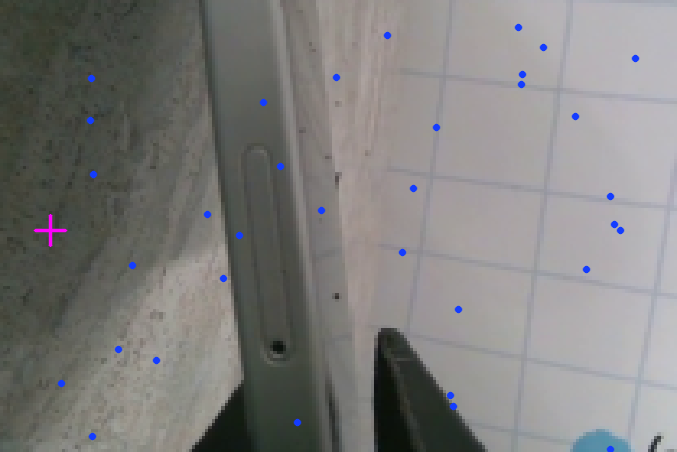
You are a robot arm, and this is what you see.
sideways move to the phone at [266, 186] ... left: 8 mm
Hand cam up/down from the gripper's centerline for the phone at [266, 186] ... up
